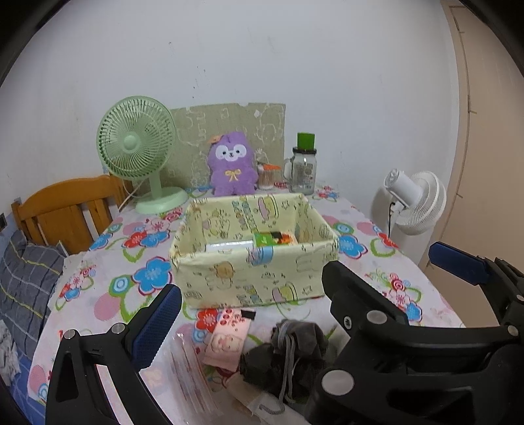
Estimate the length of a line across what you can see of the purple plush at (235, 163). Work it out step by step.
Actual size ≈ 12.8 cm
Endpoints: (210, 167), (253, 161)
Apparent size = √((253 − 210)² + (167 − 161)²) = 43 px
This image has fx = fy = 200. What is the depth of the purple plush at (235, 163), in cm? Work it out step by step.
Depth = focal length × actual size / apparent size = 200 × 12.8 / 43 = 59.5 cm
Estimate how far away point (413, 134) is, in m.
0.673
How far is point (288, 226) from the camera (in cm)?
36.2
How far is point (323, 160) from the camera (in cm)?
69.6
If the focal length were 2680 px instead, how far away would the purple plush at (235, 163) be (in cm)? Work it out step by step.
Depth = focal length × actual size / apparent size = 2680 × 12.8 / 43 = 797.8 cm
